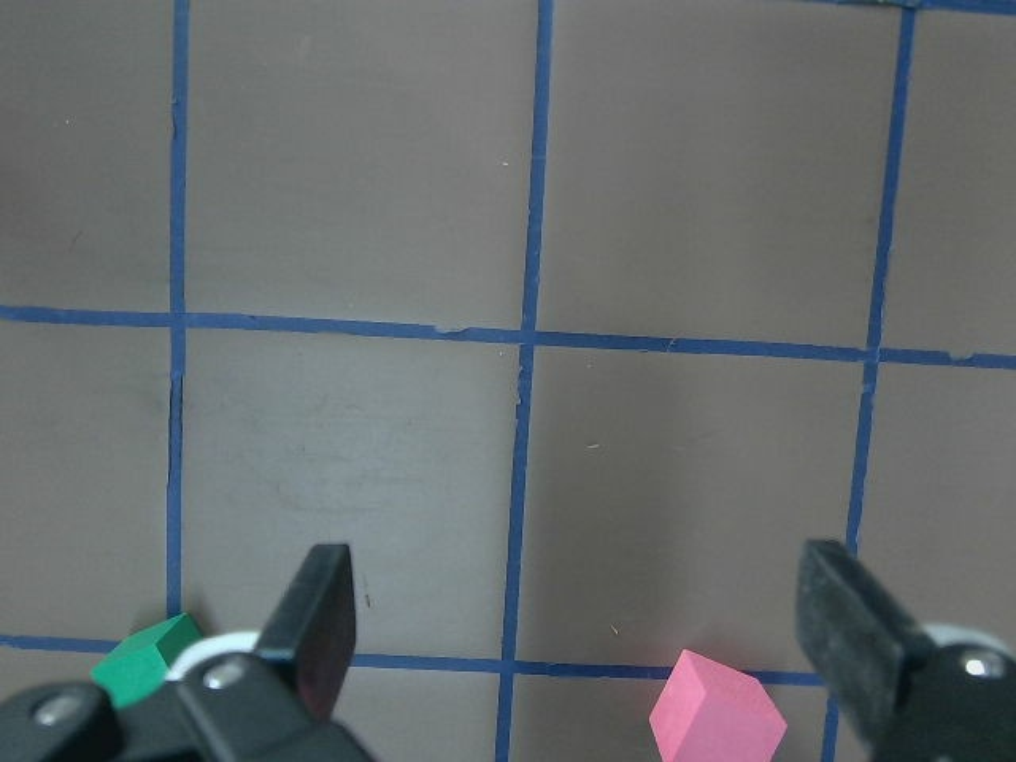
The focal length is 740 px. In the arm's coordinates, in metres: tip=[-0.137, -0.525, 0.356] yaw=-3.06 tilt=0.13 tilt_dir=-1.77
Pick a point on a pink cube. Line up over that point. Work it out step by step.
Pink cube: at (715, 713)
Where the gripper would land: (531, 394)
Error right in the picture ≈ 0.113 m
Error up in the picture ≈ -0.201 m
Picture right, in the arm's axes = (cos(yaw), sin(yaw)) = (cos(-3.06), sin(-3.06)) = (-0.997, -0.082)
Picture up, in the arm's axes = (-sin(yaw), cos(yaw)) = (0.082, -0.997)
Move = error right * picture right + error up * picture up = 0.113 * (-0.997, -0.082) + (-0.201) * (0.082, -0.997) = (-0.129, 0.191) m
New position = tip + move = (-0.137, -0.525) + (-0.129, 0.191) = (-0.266, -0.334) m
Length of the move = sqrt((-0.129)^2 + 0.191^2) = 0.230 m
Lined up already (within 0.02 m)? 0.230 >= 0.02, so no
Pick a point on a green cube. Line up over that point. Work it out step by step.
Green cube: at (132, 673)
Where the gripper would land: (531, 394)
Error right in the picture ≈ -0.257 m
Error up in the picture ≈ -0.170 m
Picture right, in the arm's axes = (cos(yaw), sin(yaw)) = (cos(-3.06), sin(-3.06)) = (-0.997, -0.082)
Picture up, in the arm's axes = (-sin(yaw), cos(yaw)) = (0.082, -0.997)
Move = error right * picture right + error up * picture up = -0.257 * (-0.997, -0.082) + (-0.170) * (0.082, -0.997) = (0.242, 0.191) m
New position = tip + move = (-0.137, -0.525) + (0.242, 0.191) = (0.105, -0.334) m
Length of the move = sqrt(0.242^2 + 0.191^2) = 0.308 m
Lined up already (within 0.02 m)? 0.308 >= 0.02, so no
